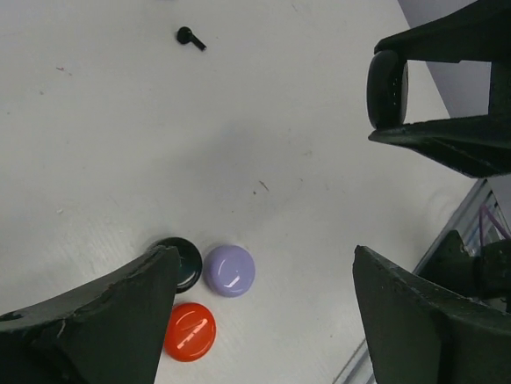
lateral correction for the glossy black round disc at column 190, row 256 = left
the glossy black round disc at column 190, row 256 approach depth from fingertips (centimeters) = 8.0
